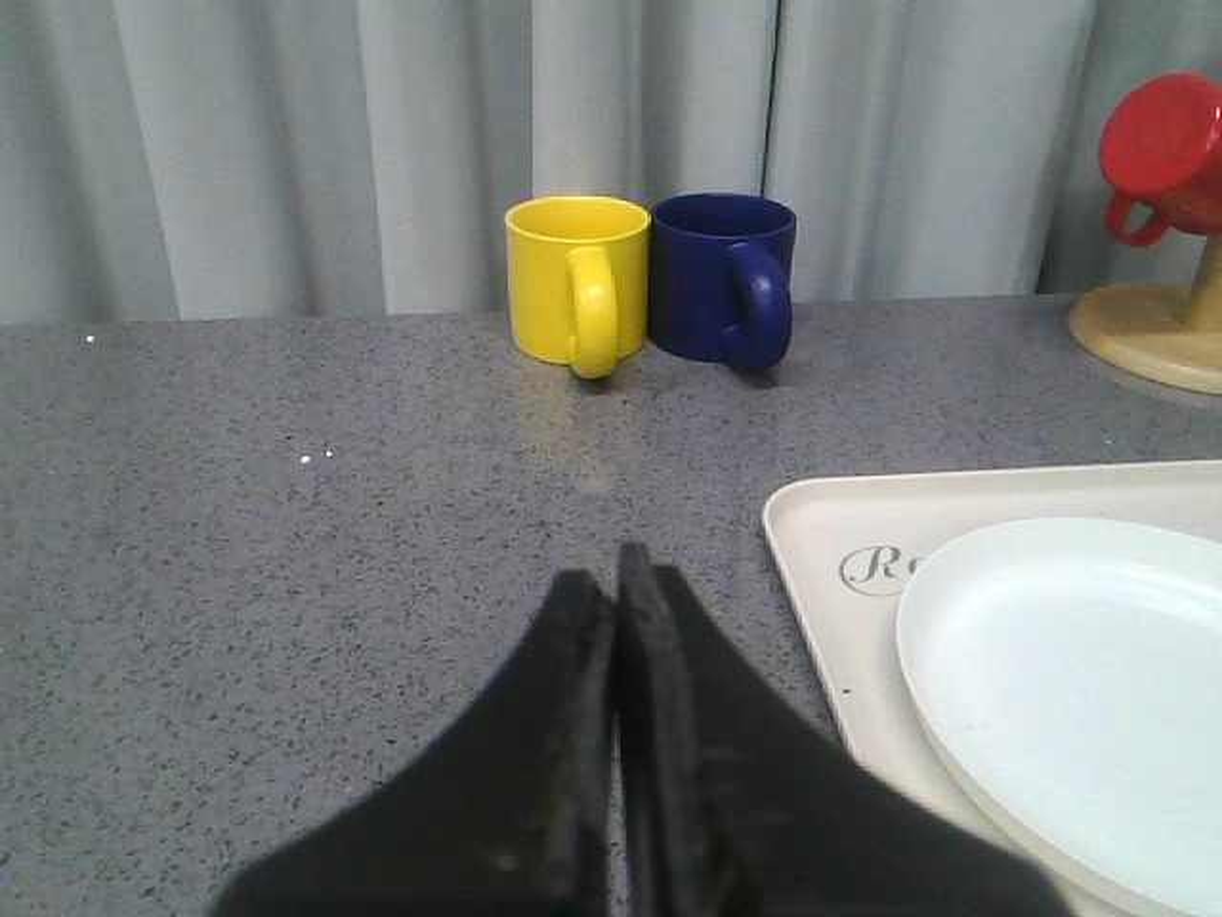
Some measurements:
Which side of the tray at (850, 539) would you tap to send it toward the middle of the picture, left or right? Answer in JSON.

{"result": "right"}

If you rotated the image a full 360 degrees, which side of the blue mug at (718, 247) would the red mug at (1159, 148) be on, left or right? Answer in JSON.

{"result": "right"}

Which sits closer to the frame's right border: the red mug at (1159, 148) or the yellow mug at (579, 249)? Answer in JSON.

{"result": "the red mug"}

